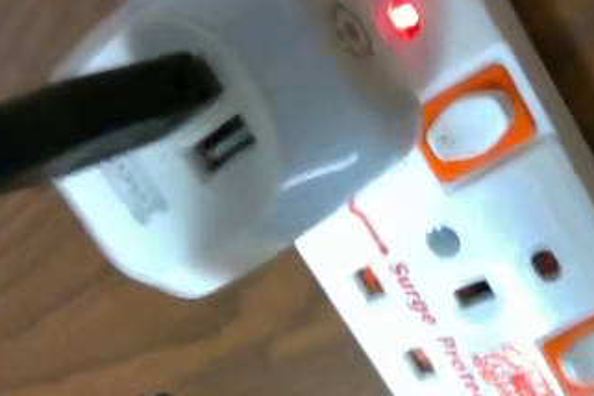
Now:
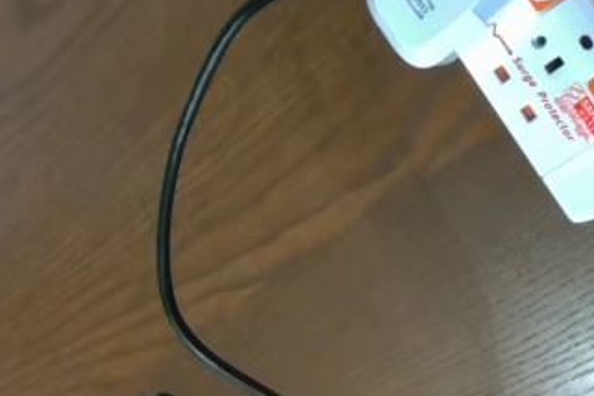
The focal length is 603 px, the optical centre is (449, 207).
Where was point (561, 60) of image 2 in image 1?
[488, 286]
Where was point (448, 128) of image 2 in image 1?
[298, 302]
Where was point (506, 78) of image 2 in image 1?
[377, 292]
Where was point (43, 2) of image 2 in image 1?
out of view
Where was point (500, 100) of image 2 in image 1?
[366, 326]
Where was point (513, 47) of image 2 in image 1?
[390, 241]
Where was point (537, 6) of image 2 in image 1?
[442, 172]
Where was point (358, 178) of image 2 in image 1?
[164, 336]
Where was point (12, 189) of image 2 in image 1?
out of view
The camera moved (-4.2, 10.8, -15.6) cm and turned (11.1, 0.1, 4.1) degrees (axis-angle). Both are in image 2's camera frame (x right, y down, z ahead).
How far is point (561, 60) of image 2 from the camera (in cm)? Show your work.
In image 1: (488, 286)
Lens distortion: small
Corrected for the turn = (488, 286) rotated by (-11.1, -0.1, -4.1) degrees = (499, 406)
Disparity in y = 406 - 60 = 346 px
Pixels from centre = 406 - 207 = 199 px
Depth = (focal length * move down - pixels from centre * move ahead) / disparity = (603 * 10.8 - 199 * (-15.6)) / 346 = (6512.4 - (-3104.4)) / 346 = 9616.8 / 346 = 27.8 cm
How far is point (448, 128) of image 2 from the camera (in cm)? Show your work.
In image 1: (298, 302)
Lens distortion: small
Corrected for the turn = (298, 302) rotated by (-11.1, -0.1, -4.1) degrees = (301, 439)
Disparity in y = 439 - 128 = 311 px
Pixels from centre = 439 - 207 = 232 px
Depth = (focal length * move down - pixels from centre * move ahead) / disparity = (603 * 10.8 - 232 * (-15.6)) / 311 = (6512.4 - (-3619.2)) / 311 = 10131.6 / 311 = 32.6 cm
